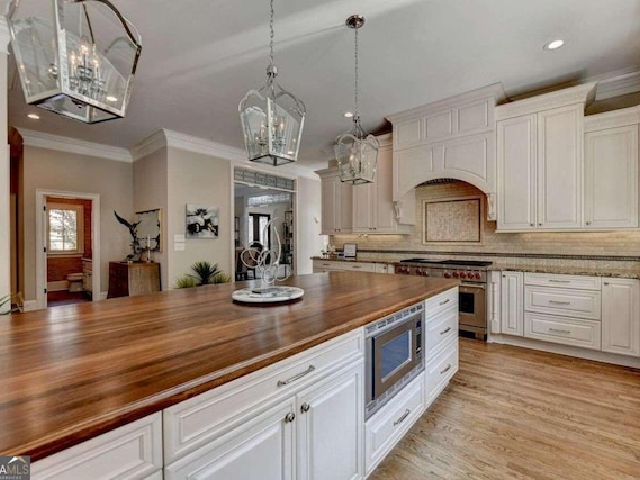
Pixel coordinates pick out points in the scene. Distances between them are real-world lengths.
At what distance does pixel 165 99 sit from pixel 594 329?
5.45m

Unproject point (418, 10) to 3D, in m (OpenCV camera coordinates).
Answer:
(0.75, -1.73, 2.36)

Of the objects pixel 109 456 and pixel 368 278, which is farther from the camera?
pixel 368 278

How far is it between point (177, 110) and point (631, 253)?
5662 mm

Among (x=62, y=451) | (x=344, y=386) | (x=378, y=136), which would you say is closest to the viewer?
(x=62, y=451)

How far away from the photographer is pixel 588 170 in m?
3.34

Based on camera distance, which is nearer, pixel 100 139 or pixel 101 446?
pixel 101 446

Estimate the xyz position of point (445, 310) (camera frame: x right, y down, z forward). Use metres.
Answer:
(0.99, 0.56, 2.46)

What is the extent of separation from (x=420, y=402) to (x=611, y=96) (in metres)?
4.03

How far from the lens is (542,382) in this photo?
2748 mm

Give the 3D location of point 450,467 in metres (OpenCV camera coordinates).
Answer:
(0.74, 1.29, 1.77)

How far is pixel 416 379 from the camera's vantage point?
203cm

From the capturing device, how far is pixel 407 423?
196 cm

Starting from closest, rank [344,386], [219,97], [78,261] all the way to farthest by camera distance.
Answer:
[344,386] → [219,97] → [78,261]

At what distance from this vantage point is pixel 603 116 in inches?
128

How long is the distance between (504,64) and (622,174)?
1637mm

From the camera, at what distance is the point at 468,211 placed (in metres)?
4.41

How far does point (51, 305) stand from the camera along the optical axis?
6363mm

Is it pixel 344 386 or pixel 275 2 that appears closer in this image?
pixel 344 386

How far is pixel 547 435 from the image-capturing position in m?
2.03

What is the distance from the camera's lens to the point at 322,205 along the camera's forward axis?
5961mm

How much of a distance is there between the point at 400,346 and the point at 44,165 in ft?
21.4

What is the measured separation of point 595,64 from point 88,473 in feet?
15.5
